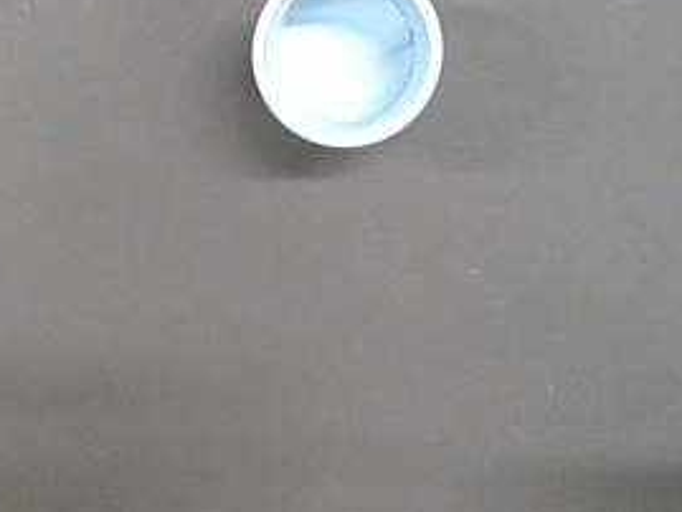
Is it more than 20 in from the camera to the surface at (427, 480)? yes
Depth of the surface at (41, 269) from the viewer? 23.7 in
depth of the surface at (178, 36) 22.7 in
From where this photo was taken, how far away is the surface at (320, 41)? 22.7 in
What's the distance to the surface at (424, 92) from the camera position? 19.0 in
